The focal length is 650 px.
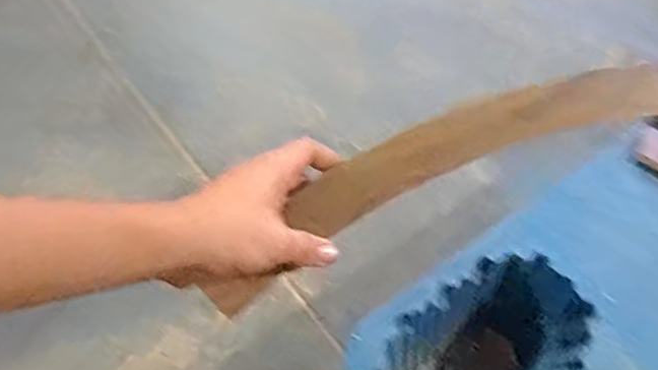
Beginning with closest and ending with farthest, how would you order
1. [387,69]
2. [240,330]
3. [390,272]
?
[240,330] → [390,272] → [387,69]

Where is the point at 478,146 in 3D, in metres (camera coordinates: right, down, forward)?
(0.115, -0.030, 0.506)

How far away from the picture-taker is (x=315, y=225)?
49.9 centimetres

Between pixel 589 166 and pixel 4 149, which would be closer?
pixel 589 166

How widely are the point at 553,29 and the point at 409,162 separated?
2.140 feet

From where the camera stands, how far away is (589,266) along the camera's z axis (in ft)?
2.295

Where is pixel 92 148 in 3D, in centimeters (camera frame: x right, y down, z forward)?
(-32.6, -5.0, 88.5)

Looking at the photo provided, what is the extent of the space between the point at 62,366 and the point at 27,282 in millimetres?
409

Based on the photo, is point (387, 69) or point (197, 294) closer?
point (197, 294)

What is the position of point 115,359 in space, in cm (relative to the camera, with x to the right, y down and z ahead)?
(-24.4, 19.7, 74.8)

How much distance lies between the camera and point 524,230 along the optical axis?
2.311 ft

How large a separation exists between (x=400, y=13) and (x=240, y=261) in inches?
29.94

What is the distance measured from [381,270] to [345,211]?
36.1 cm

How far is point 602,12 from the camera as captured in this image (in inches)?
41.80

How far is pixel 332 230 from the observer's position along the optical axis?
50.2cm

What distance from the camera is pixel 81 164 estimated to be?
0.875 metres

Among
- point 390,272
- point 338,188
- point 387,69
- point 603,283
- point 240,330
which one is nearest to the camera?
point 338,188

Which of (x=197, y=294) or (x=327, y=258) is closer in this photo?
(x=327, y=258)

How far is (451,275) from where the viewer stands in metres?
0.678

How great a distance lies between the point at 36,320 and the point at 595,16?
3.045 ft

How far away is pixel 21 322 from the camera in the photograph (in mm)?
731

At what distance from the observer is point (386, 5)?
3.658 ft

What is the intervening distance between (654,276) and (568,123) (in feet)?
0.963
